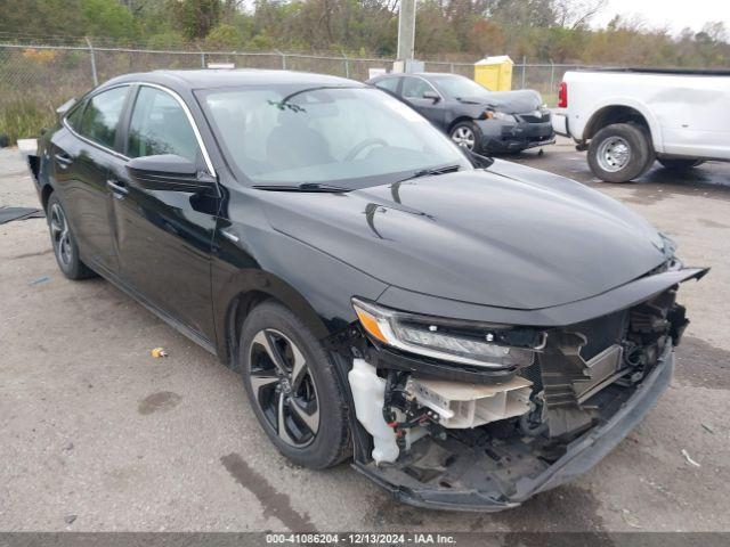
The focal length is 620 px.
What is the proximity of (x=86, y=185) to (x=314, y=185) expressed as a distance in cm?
207

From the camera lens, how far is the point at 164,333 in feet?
13.9

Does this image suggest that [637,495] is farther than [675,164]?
No

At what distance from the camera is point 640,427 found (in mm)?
3100

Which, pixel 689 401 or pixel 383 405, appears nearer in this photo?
pixel 383 405

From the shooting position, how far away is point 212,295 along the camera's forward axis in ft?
10.00

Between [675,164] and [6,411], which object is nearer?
[6,411]

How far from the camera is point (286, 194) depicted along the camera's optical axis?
114 inches

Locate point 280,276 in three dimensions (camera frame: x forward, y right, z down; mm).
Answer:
(2537, -345, 12)

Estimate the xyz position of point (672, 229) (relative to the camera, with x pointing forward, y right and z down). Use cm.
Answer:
(657, 323, -46)

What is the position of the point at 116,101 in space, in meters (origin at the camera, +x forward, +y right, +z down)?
(4.15, -1.65, -1.14)

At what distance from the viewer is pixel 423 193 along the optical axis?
3041mm

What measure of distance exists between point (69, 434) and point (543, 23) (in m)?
50.1

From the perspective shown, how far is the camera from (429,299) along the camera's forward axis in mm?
2176

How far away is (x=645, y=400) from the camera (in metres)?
2.61

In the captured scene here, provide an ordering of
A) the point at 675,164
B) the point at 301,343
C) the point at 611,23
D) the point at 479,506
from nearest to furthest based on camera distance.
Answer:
the point at 479,506 < the point at 301,343 < the point at 675,164 < the point at 611,23

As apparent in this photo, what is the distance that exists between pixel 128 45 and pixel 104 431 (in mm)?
24161

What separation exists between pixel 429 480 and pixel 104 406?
6.53 ft

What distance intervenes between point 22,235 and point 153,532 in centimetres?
499

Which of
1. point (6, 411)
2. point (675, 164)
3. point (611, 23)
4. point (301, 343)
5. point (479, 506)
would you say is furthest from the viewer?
point (611, 23)

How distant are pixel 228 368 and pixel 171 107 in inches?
58.9

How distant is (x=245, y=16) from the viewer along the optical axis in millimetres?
36750

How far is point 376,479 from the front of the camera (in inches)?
90.0
